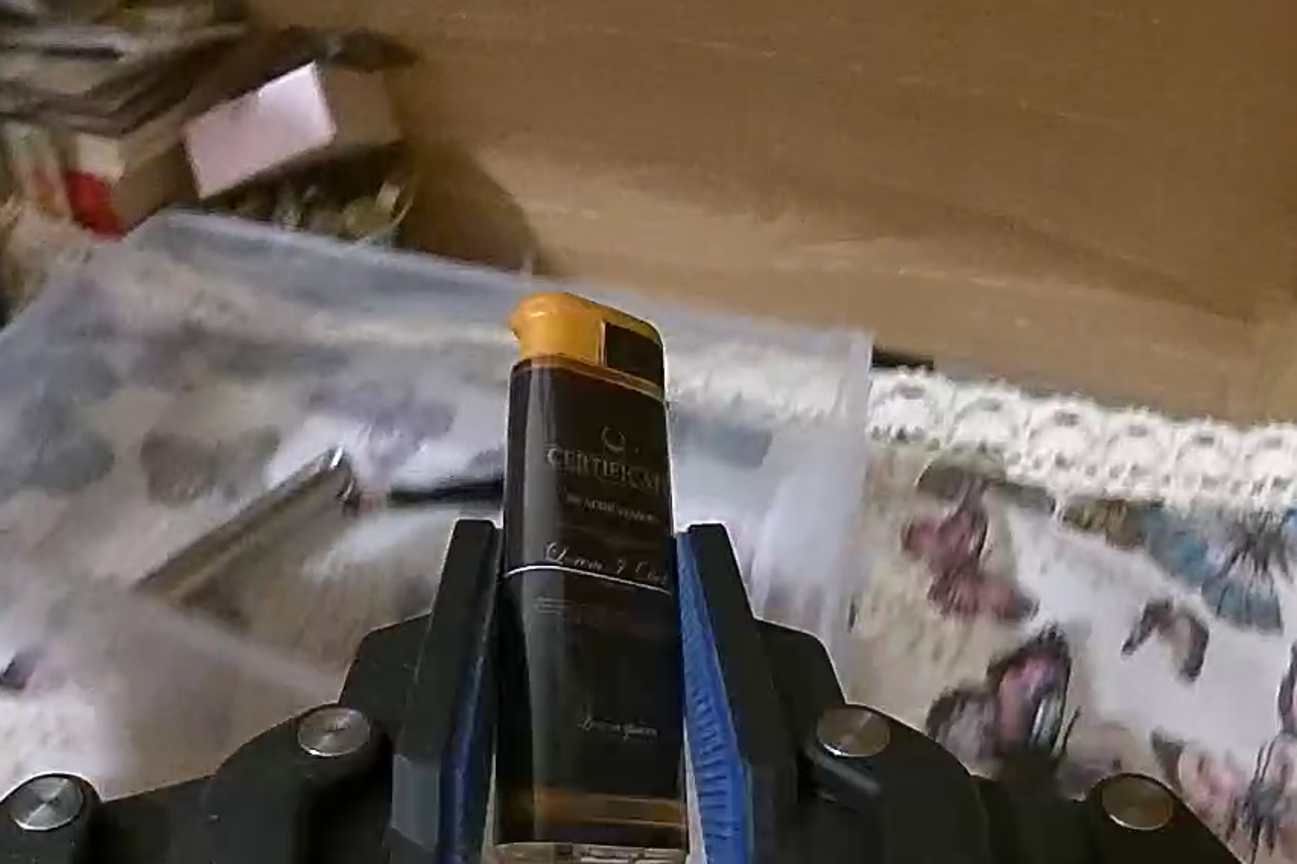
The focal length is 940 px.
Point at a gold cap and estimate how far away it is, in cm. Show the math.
Pixel: (560, 330)
Edges: (511, 318), (661, 355)
Size in pixels = √((661 - 511)² + (355 - 318)²) = 154 px
Physical size ≈ 2.3 cm
Depth = focal length × physical size / size in pixels = 940 × 2.3 / 154 = 14.0 cm
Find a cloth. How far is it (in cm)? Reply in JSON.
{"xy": [1109, 613], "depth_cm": 26.6}
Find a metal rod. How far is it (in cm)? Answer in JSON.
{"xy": [254, 522], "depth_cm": 28.4}
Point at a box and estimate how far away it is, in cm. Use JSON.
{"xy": [239, 385], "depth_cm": 36.1}
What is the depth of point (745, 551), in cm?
30.1
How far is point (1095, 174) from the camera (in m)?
0.355
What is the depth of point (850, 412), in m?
0.252
